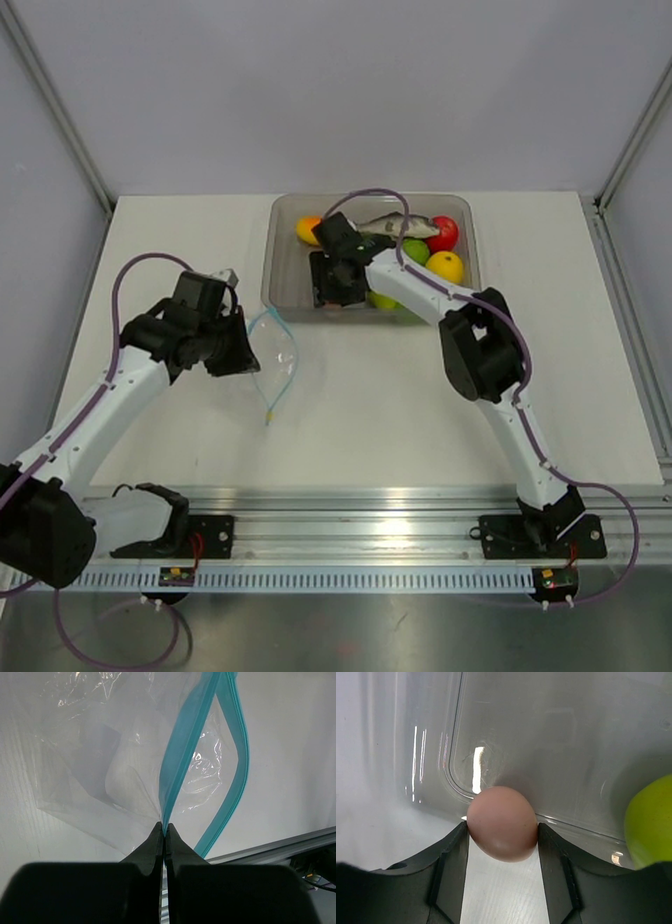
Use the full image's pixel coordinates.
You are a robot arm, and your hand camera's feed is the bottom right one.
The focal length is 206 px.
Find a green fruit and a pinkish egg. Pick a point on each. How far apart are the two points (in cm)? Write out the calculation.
Green fruit: at (651, 819), depth ~ 11.0 cm
Pinkish egg: at (501, 824), depth ~ 12.8 cm
Difference across the image ~ 8.1 cm
Depth difference = 12.8 - 11.0 = 1.8 cm
Straight-line distance = sqrt(difference across the image**2 + depth difference**2) = sqrt(8.1**2 + 1.8**2) = 8.3 cm
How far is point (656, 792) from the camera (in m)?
0.113
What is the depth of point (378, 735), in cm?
17.6
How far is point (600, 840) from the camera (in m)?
0.166
